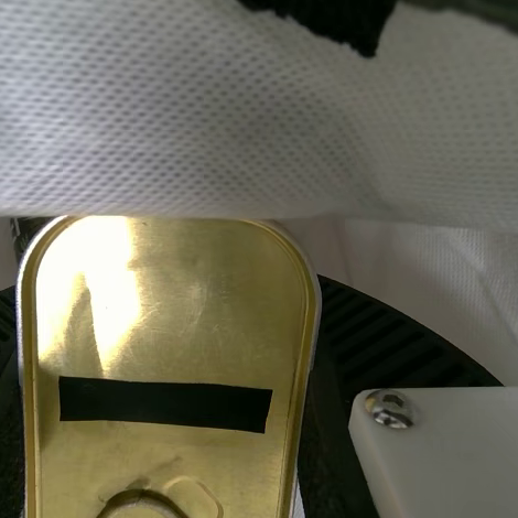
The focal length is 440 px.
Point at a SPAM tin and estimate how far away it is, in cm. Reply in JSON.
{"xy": [172, 332], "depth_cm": 8.3}
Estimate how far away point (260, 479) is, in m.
0.09
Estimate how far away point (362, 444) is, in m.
0.06
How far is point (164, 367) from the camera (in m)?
0.08
